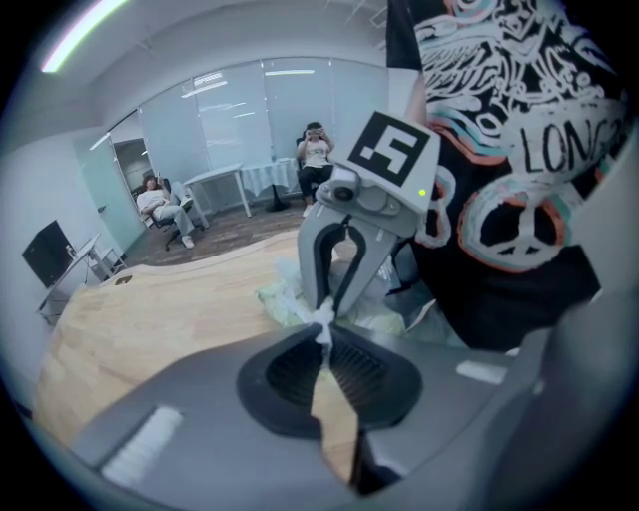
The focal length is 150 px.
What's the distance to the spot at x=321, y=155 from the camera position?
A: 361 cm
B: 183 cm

B

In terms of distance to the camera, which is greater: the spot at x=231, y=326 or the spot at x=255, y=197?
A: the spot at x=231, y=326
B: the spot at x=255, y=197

B

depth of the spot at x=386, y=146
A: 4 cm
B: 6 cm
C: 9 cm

C

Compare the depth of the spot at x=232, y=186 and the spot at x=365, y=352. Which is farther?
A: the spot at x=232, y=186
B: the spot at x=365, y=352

A

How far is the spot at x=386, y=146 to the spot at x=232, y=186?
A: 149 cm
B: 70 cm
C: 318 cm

C

